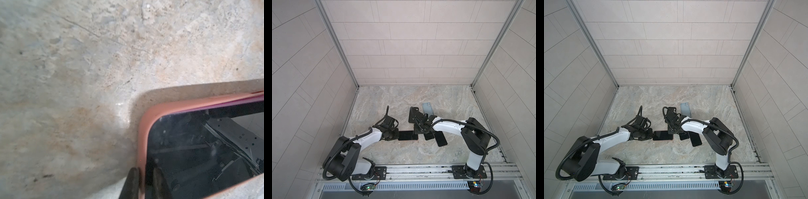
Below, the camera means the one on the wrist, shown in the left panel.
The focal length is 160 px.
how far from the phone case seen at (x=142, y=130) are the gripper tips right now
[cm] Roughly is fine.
3 cm.
